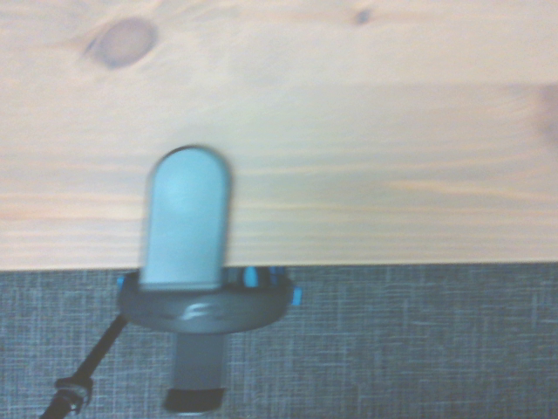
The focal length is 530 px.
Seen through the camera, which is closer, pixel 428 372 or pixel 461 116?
pixel 461 116

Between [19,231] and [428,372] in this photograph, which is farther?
[428,372]

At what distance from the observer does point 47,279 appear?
1028 mm

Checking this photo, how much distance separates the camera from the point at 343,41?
273 millimetres

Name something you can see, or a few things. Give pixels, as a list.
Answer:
- hook (186, 218)
- headband (204, 307)

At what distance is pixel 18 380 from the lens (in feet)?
3.368

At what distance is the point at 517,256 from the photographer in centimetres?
28.1

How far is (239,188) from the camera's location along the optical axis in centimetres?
27.4

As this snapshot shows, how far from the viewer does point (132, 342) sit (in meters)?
0.996

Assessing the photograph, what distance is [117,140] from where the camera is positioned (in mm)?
272

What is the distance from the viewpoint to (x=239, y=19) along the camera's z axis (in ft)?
0.901

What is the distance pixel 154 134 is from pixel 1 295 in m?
0.915

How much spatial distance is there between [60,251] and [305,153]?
13.5 cm

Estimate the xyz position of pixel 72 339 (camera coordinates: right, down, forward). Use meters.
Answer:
(-0.398, 0.258, 1.025)

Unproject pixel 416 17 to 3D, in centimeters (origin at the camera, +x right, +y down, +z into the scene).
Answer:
(7.1, -9.7, 27.6)

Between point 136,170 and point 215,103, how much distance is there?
2.11 inches

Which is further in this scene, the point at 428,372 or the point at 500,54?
the point at 428,372

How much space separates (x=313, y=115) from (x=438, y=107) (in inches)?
2.57
